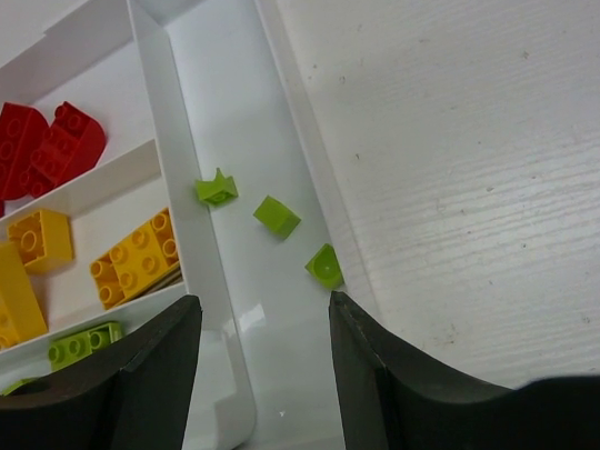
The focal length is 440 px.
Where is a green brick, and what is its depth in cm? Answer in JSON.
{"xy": [273, 215], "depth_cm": 21.5}
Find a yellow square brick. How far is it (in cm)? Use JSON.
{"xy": [39, 235], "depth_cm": 26.7}
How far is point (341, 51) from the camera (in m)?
0.233
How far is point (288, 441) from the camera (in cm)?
21.2
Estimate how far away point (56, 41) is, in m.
0.274
